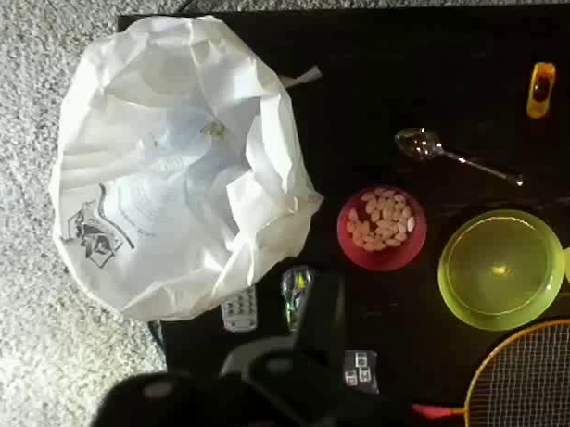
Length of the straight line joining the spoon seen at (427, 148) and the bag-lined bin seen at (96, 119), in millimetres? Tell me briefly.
approx 413 mm
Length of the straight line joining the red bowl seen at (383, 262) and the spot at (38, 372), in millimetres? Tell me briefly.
approx 900 mm
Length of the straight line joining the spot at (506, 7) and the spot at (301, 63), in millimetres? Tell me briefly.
approx 277 mm
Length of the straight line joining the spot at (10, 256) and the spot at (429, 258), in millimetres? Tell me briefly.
approx 890 mm
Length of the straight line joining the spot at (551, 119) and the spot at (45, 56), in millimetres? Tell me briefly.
approx 928 mm
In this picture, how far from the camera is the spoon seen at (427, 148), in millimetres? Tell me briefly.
Approximately 908 mm.
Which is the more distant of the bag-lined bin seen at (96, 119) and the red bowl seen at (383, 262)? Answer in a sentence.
The red bowl, it's more distant.
